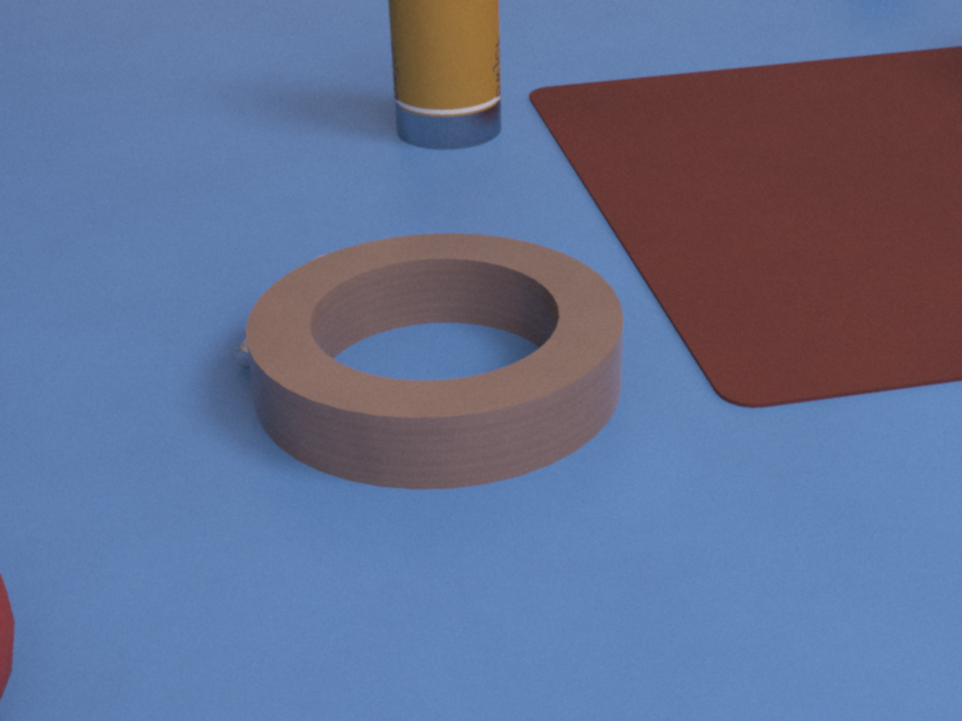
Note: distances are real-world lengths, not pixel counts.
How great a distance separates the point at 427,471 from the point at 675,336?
0.372 feet

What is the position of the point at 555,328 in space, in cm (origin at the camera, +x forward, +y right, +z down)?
(45.4, 2.3, -1.0)

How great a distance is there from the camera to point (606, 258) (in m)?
0.525

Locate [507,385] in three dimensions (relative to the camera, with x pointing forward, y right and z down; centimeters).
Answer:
(40.7, 0.7, 0.7)

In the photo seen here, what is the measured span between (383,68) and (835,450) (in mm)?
367

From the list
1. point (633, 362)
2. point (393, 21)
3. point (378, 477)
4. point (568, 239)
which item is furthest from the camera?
point (393, 21)

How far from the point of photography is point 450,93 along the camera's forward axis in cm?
60.4

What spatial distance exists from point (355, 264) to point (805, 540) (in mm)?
175

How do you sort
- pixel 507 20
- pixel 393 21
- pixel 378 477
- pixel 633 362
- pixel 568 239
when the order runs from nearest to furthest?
pixel 378 477 → pixel 633 362 → pixel 568 239 → pixel 393 21 → pixel 507 20

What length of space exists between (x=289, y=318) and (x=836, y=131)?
0.284 metres

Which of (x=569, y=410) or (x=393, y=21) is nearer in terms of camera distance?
(x=569, y=410)

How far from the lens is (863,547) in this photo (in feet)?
1.242

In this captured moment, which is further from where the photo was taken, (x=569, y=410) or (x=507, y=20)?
(x=507, y=20)

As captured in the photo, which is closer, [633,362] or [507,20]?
[633,362]

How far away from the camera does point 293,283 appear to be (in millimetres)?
464

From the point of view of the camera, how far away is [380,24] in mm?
766

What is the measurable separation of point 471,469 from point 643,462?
0.050 metres

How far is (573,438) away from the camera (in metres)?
0.418

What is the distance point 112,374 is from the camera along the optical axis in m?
0.466

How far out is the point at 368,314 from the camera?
1.566 feet

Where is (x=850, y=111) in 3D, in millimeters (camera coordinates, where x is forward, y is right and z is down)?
(637, 162, -109)

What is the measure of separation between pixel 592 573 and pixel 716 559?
0.033 metres

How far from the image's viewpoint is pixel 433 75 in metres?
0.600
